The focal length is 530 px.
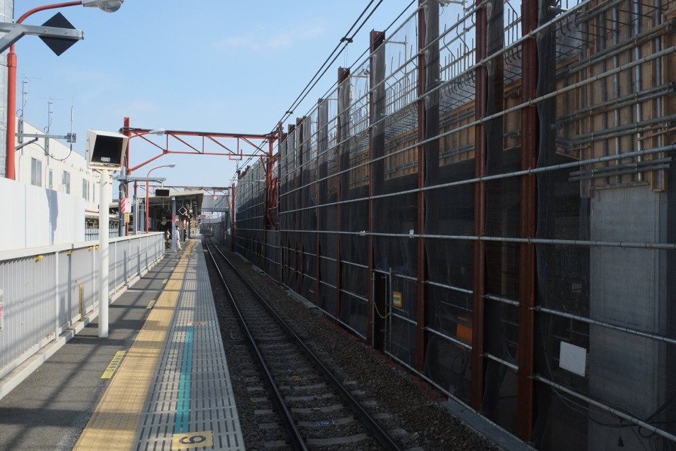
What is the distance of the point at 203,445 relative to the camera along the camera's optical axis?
5172 millimetres

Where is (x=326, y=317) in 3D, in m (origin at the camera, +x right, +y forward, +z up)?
(-0.28, 13.31, -2.30)

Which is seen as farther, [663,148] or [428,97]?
[428,97]

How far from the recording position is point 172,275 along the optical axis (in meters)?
22.1

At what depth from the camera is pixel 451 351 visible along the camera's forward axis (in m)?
6.89

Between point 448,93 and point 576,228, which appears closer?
point 576,228

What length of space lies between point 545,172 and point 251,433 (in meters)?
4.05

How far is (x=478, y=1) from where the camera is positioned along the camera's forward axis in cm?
636

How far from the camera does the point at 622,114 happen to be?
14.1 ft

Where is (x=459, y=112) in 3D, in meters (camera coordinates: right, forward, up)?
(1.56, 6.82, 1.45)

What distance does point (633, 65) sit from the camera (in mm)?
4082

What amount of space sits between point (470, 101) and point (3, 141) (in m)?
7.51

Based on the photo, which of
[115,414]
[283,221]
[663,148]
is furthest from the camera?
[283,221]

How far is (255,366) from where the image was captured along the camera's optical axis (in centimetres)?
867

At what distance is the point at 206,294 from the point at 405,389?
10431 millimetres

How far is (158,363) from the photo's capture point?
26.6ft

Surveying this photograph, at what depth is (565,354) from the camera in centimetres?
475

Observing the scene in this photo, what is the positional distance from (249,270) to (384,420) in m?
21.6

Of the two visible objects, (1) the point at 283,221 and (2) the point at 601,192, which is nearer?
(2) the point at 601,192

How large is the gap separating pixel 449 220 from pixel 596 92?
106 inches

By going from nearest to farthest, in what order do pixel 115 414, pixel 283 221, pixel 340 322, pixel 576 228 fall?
1. pixel 576 228
2. pixel 115 414
3. pixel 340 322
4. pixel 283 221

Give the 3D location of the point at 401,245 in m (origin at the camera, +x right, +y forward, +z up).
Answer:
(1.02, 8.47, -0.32)

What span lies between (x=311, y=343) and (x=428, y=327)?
12.2ft
